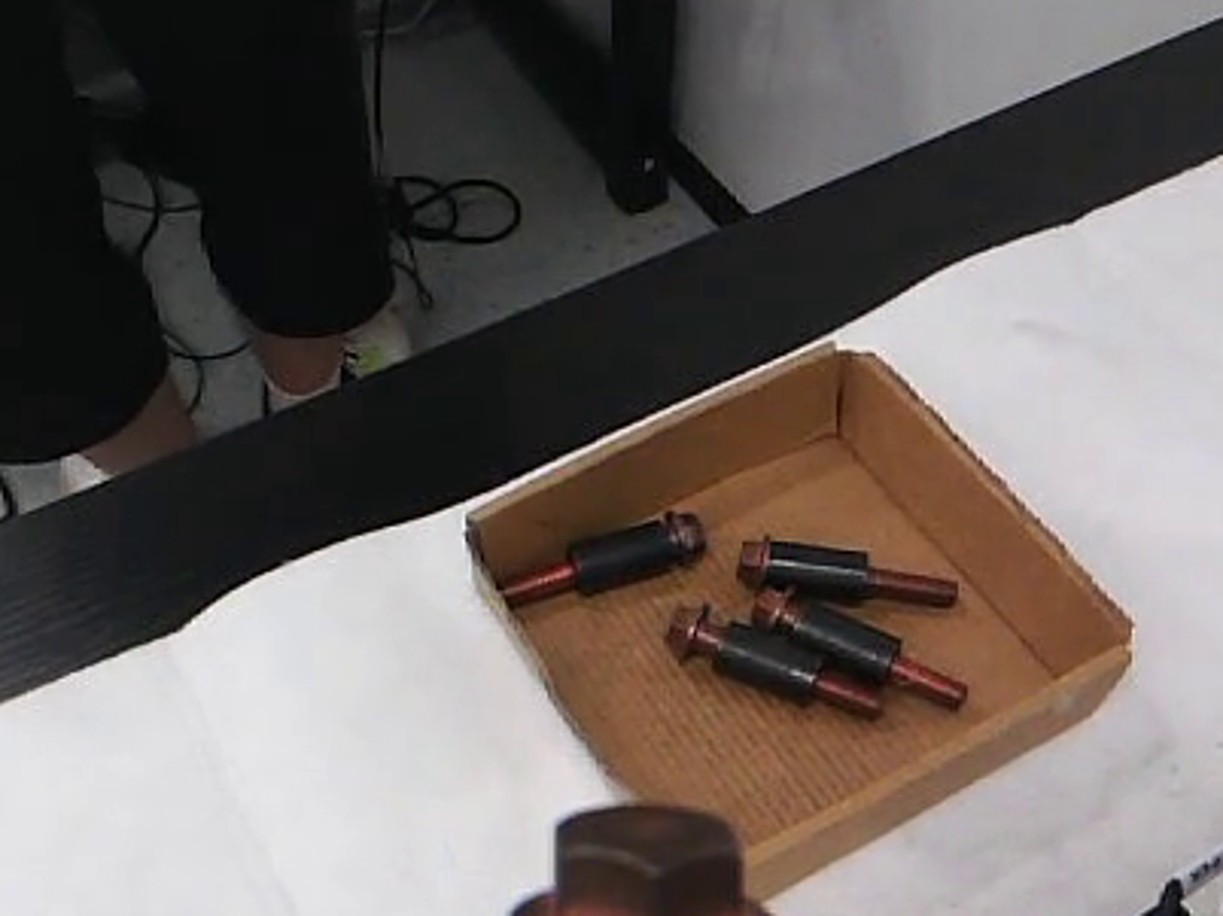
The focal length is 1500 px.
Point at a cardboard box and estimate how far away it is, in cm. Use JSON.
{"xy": [1020, 555], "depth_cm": 49.1}
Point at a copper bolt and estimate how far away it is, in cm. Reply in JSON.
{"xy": [643, 884], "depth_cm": 10.4}
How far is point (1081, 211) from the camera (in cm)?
62.7
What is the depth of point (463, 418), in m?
0.568
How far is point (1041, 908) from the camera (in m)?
0.452
